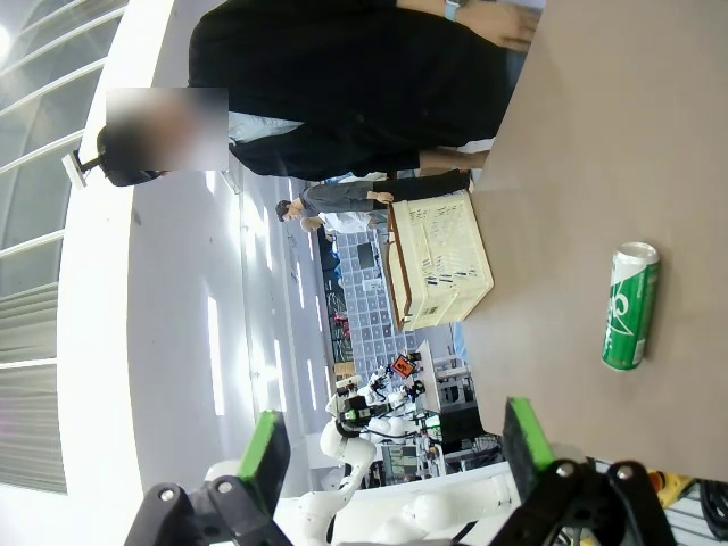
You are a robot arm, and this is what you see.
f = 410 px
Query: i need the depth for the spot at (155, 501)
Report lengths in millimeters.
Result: I'd say 84 mm.
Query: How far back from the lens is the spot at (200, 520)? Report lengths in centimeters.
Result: Depth: 8.7 cm.
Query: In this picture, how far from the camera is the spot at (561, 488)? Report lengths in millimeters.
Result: Approximately 83 mm.
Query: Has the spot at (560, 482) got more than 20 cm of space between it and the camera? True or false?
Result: false
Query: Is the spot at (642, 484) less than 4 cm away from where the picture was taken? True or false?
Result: false
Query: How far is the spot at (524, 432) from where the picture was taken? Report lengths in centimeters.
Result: 11.2 cm or so.
